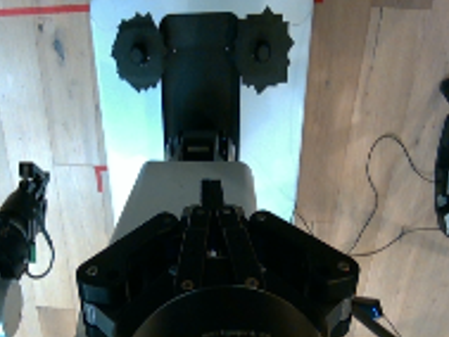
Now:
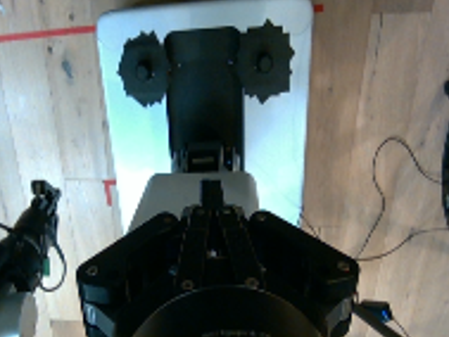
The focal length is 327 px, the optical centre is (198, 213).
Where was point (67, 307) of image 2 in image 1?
[55, 294]
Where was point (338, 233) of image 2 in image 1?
[331, 229]
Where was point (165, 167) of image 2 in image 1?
[158, 154]
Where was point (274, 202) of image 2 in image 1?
[268, 196]
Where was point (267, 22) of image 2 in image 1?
[267, 10]
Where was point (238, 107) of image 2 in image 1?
[235, 97]
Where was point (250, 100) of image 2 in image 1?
[247, 90]
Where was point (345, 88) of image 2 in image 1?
[342, 83]
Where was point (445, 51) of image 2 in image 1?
[443, 49]
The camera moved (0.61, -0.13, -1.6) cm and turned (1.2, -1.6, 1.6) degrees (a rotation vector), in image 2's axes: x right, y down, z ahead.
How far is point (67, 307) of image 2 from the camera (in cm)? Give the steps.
In image 1: (55, 294)
Lens distortion: too large to triangulate
Depth ≈ 125.7 cm
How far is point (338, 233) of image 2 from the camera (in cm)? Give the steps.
In image 1: (331, 229)
Lens distortion: too large to triangulate
Depth ≈ 104.3 cm
